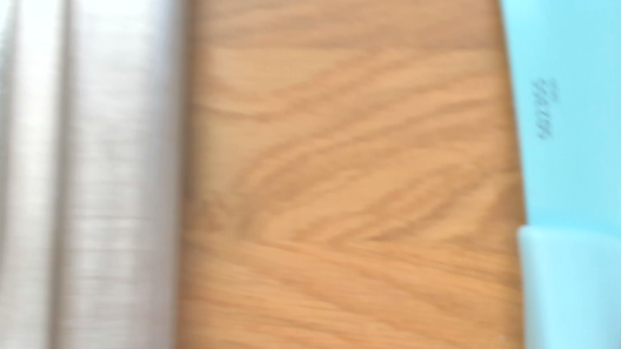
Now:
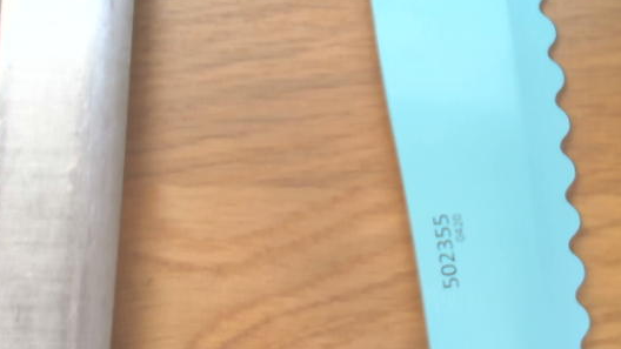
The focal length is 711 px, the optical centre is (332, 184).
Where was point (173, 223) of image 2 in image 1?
[222, 79]
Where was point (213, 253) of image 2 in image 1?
[256, 104]
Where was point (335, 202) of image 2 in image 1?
[357, 60]
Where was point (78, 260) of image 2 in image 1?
[151, 104]
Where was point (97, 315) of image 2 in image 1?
[168, 149]
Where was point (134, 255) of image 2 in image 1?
[191, 106]
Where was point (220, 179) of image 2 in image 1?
[260, 41]
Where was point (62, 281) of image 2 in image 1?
[140, 121]
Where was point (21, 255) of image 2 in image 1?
[105, 100]
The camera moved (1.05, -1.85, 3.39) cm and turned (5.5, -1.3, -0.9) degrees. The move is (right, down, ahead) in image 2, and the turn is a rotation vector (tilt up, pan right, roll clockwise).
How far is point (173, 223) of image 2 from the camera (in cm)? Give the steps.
In image 1: (222, 79)
Lens distortion: small
With the camera's turn undone = (222, 79) rotated by (-5.5, 1.3, 0.9) degrees = (241, 147)
Shift in y = 147 - 223 = -76 px
Pixels from centre = 147 - 184 = -37 px
Depth = (focal length * move down - pixels from centre * move ahead) / shift = (711 * (-1.85) - (-37) * 3.39) / (-76) = (-1315.35 - (-125.43)) / (-76) = -1189.92 / (-76) = 15.7 cm
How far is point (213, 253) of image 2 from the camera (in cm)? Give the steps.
In image 1: (256, 104)
Lens distortion: small
With the camera's turn undone = (256, 104) rotated by (-5.5, 1.3, 0.9) degrees = (273, 172)
Shift in y = 172 - 253 = -81 px
Pixels from centre = 172 - 184 = -12 px
Depth = (focal length * move down - pixels from centre * move ahead) / shift = (711 * (-1.85) - (-12) * 3.39) / (-81) = (-1315.35 - (-40.68)) / (-81) = -1274.67 / (-81) = 15.7 cm
